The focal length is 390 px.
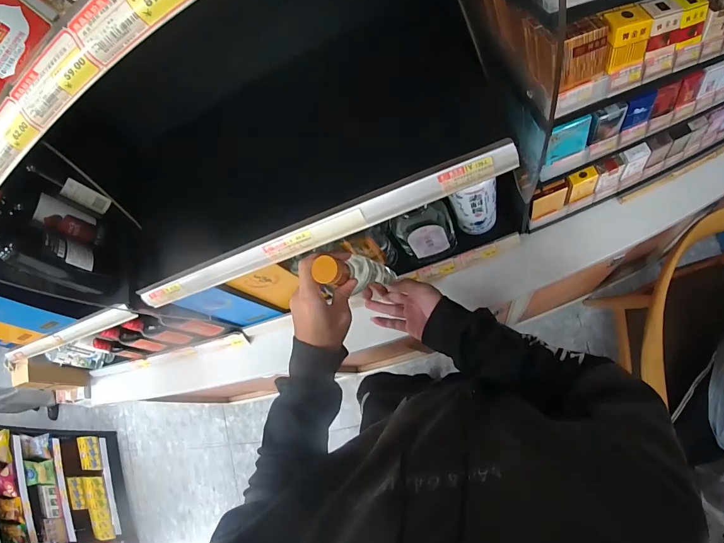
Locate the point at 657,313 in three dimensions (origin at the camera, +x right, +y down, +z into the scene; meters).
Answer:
(0.618, 0.102, 0.627)

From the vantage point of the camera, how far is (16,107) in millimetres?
161

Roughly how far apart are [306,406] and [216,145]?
1.550ft

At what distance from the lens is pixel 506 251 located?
2.215 feet

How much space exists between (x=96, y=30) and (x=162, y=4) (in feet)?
0.141

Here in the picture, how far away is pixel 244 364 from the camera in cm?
85.7

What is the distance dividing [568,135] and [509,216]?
229 millimetres

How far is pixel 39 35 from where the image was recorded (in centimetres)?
13.9

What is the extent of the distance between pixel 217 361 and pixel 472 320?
614 mm

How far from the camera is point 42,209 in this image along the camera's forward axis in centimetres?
41.9

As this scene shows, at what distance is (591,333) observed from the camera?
1.276 metres

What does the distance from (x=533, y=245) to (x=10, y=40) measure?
76.9cm

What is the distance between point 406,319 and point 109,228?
51.1cm

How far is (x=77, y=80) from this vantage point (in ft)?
0.532

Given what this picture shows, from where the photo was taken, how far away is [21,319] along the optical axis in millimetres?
460

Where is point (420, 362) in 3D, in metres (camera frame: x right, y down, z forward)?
(0.243, 0.366, 1.531)

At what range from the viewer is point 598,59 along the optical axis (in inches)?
11.37

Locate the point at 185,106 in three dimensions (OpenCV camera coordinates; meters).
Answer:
(-0.300, -0.285, 0.577)
